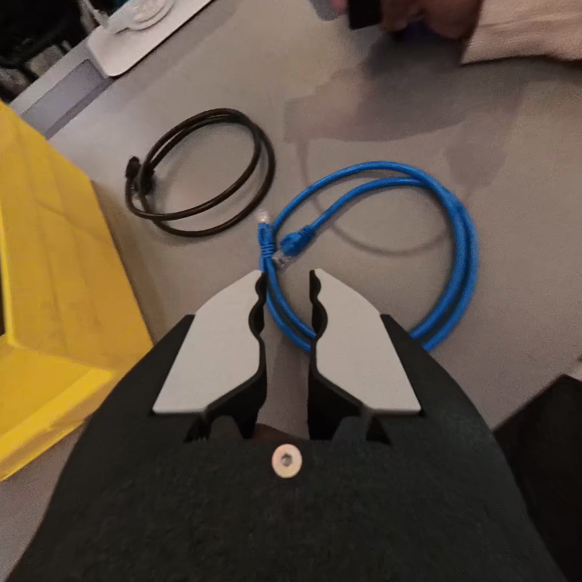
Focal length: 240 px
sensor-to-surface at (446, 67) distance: 22 cm
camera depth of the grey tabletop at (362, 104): 23 cm
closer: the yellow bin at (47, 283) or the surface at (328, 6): The yellow bin at (47, 283)
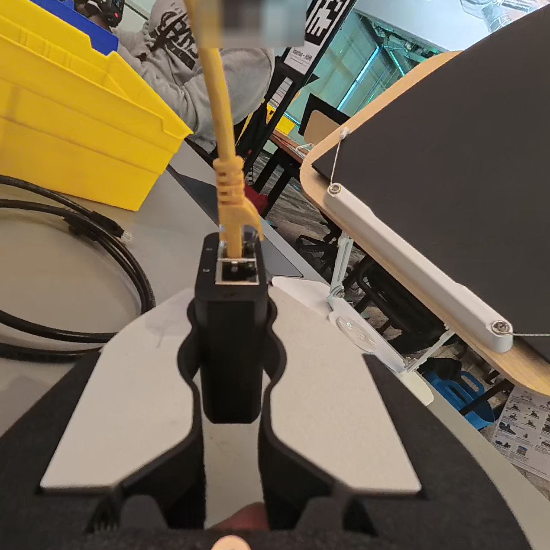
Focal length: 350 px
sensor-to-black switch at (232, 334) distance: 10 cm
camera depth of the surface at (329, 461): 6 cm
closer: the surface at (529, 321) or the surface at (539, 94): The surface at (529, 321)
